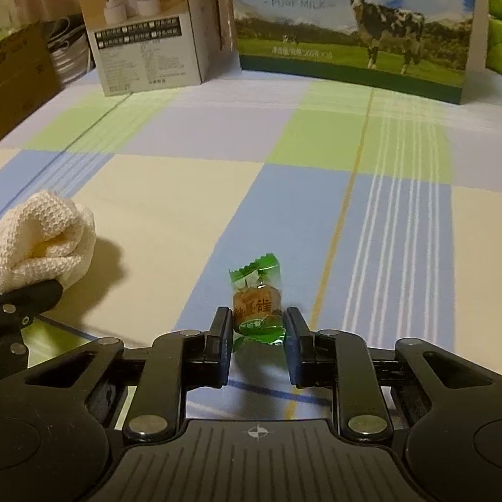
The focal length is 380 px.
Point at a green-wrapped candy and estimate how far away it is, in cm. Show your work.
Location: (259, 302)
Edges: (232, 300), (281, 298)
Span in pixels = sqrt((281 - 232)^2 + (300 - 298)^2) = 49 px
Real span: about 2.0 cm
Depth = focal length * real span / span in pixels = 380 * 2.0 / 49 = 15.5 cm
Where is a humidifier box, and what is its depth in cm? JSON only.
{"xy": [143, 15], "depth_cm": 36.9}
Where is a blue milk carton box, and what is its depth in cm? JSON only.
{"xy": [354, 5], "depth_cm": 33.4}
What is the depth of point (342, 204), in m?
0.256
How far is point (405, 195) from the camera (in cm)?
25.5
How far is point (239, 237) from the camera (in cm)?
24.3
